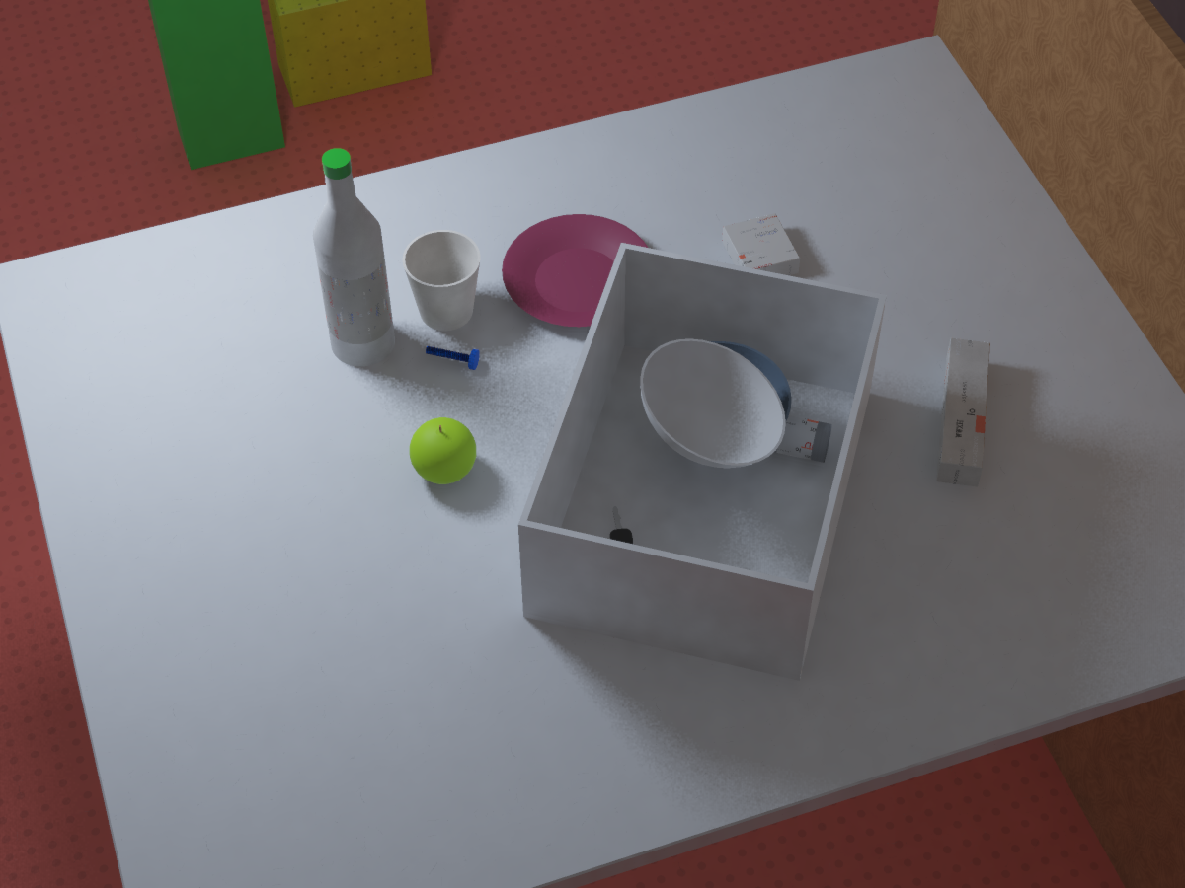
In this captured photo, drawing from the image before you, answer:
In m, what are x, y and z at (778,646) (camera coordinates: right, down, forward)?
(0.190, 0.207, 2.020)

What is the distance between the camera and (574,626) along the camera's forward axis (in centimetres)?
209.7

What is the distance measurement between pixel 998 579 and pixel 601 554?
460 millimetres

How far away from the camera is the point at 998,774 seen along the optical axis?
116.31 inches

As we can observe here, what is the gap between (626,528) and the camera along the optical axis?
2172 mm

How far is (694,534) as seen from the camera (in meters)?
2.171

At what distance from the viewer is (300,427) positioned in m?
2.267

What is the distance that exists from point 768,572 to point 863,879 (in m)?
0.887

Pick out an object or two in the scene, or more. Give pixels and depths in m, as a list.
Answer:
- bowl (711, 404): 2.183 m
- bottle (352, 269): 2.191 m

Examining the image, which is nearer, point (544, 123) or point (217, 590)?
point (217, 590)

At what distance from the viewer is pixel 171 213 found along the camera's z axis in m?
3.671

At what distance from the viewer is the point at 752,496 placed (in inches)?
86.67

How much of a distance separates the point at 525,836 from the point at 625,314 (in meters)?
0.645

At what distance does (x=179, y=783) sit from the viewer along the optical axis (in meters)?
1.990

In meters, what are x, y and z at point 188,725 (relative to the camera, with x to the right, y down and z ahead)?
(-0.415, 0.289, 2.030)

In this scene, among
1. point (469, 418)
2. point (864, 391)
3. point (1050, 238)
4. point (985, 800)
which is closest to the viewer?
point (864, 391)

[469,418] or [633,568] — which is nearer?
[633,568]

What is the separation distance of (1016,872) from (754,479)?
96.6 centimetres
